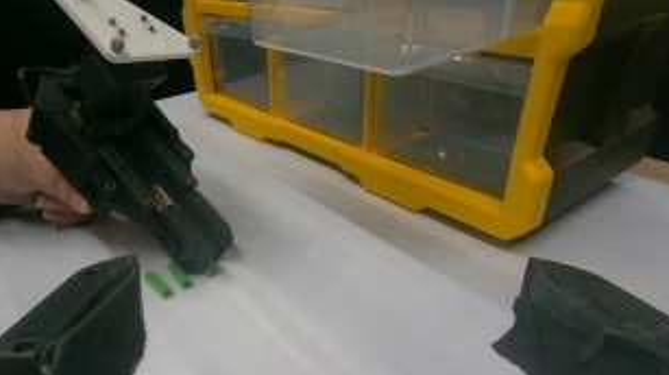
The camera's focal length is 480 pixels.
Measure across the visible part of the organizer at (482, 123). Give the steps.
Physical span: about 36.1 cm
Edges: (223, 117), (654, 117)
Apparent span = 654 - 223 = 431 px
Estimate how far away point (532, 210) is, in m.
0.261
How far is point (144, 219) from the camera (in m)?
0.273
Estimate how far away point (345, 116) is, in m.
0.371
